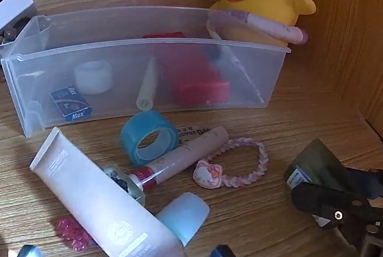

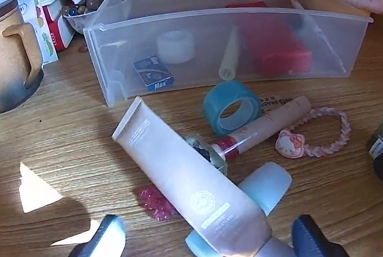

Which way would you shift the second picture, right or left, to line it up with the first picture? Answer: left
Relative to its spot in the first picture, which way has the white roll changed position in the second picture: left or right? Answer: right
